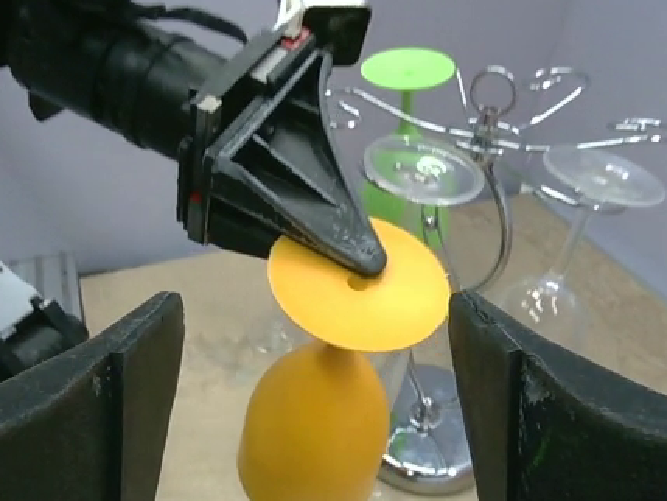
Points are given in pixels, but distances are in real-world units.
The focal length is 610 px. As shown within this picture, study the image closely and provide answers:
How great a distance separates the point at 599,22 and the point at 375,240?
76.9cm

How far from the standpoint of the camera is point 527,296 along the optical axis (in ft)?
1.305

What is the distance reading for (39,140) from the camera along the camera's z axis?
0.719 m

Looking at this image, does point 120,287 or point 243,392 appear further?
point 120,287

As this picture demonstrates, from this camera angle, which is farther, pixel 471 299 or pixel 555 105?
pixel 555 105

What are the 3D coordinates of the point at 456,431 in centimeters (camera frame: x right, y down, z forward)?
(11.8, 17.5, 59.4)

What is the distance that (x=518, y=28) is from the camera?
0.889 m

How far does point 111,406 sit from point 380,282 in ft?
0.540

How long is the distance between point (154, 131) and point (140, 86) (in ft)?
0.069

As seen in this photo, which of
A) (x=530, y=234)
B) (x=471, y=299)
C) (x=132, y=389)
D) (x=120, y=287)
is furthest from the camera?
(x=530, y=234)

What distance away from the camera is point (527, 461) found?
0.311 feet

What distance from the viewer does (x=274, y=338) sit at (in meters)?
0.712

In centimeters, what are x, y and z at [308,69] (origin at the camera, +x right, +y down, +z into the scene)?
(-1.2, -8.9, 29.9)

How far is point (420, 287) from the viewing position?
0.827 ft

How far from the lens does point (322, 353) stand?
29.2 centimetres

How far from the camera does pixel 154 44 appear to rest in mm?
278

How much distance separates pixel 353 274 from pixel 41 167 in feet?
2.025
